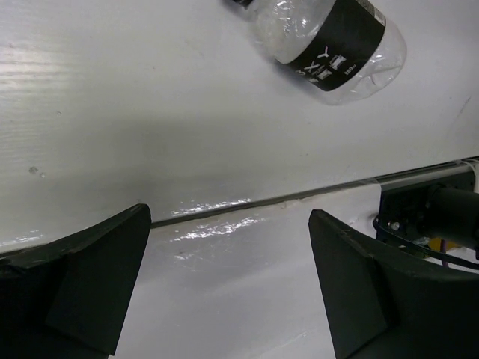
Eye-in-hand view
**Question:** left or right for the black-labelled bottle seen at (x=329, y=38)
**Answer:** right

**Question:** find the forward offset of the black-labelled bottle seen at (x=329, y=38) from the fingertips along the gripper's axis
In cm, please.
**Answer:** 10.5 centimeters

